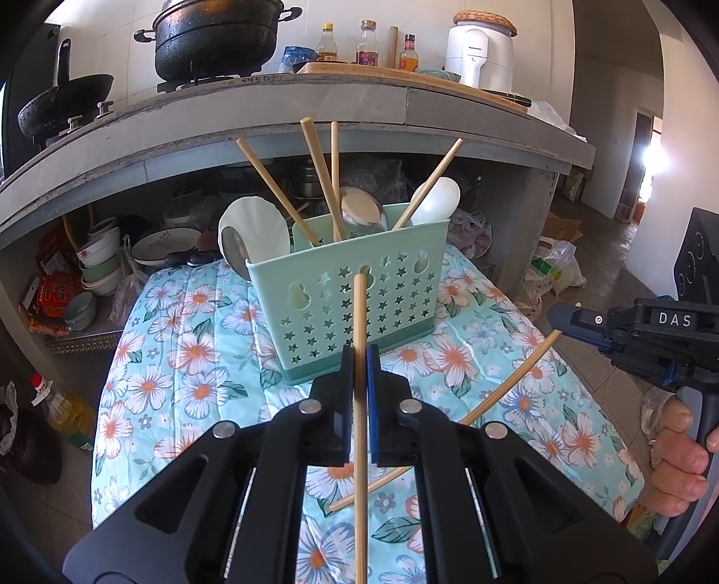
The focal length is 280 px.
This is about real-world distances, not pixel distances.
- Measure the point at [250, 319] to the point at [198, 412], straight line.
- 140 mm
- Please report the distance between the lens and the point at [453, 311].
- 348 mm
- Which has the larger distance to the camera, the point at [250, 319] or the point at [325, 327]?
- the point at [250, 319]
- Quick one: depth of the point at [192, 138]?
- 255 mm
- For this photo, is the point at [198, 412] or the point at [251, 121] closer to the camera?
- the point at [198, 412]
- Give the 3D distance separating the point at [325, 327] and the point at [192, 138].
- 279 mm
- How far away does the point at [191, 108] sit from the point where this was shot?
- 232 mm
